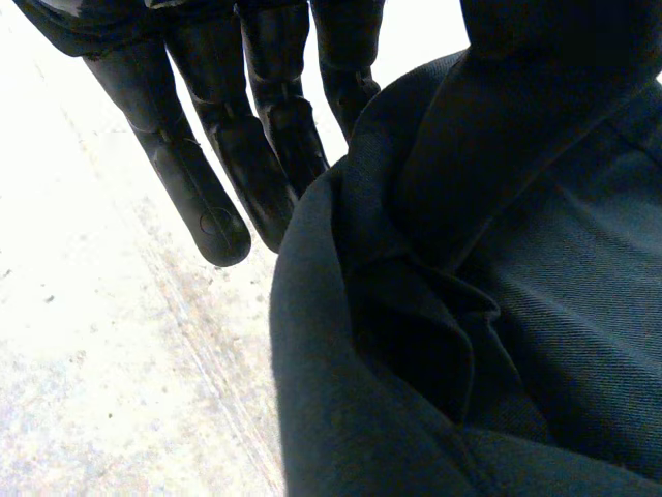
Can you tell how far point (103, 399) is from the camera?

52.0 cm

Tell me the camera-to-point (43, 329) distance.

51.7 cm

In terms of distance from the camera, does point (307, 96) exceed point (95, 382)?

yes

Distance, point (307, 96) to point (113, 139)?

35.2 cm

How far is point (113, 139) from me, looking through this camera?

61.6 cm

